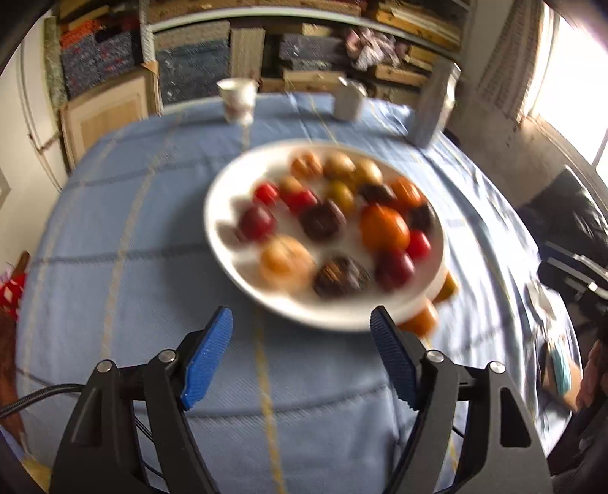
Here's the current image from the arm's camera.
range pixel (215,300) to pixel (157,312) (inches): 2.4
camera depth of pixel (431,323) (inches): 6.6
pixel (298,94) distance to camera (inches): 19.2
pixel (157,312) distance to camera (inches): 7.2
